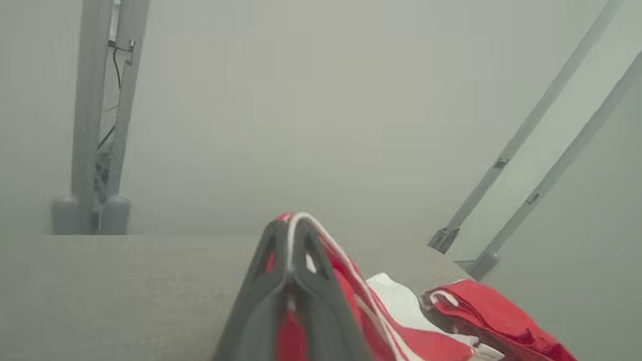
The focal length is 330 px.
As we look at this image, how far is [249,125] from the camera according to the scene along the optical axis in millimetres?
602

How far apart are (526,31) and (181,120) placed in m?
0.77

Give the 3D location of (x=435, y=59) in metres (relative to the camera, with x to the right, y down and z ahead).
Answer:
(0.235, -0.251, 0.706)

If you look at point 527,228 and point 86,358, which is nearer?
point 86,358

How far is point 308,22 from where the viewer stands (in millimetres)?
544

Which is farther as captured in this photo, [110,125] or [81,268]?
[110,125]

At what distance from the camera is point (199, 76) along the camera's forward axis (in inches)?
20.27

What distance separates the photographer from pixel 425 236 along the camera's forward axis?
43.12 inches

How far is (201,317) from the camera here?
10.56 inches

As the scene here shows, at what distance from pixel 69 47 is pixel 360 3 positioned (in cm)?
44.6

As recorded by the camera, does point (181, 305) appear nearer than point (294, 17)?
Yes

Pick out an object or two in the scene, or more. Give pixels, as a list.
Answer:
- garment [437,359]

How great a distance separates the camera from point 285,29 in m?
0.54

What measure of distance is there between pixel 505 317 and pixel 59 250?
456 millimetres

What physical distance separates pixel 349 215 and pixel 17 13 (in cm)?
73.5

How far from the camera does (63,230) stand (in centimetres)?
53.0

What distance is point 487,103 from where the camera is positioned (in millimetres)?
859

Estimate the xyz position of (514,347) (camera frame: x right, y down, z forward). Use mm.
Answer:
(185, 161, 326)
